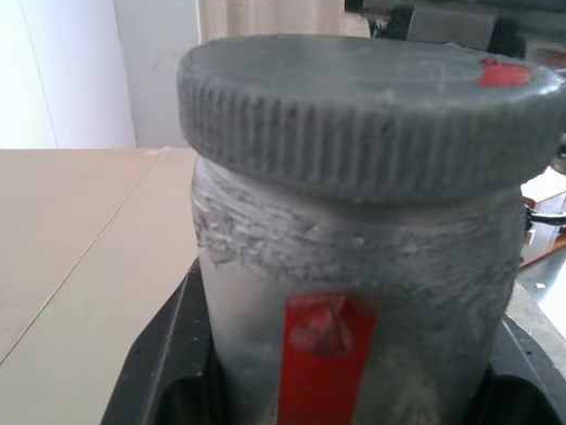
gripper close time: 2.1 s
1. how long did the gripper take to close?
The gripper took 2.1 s to close.
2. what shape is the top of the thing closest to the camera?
round
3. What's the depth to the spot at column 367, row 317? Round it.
I'd estimate 6 cm.
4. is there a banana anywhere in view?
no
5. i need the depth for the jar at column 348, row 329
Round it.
About 6 cm from the camera.
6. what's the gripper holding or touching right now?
a grey jar with a ridged lid
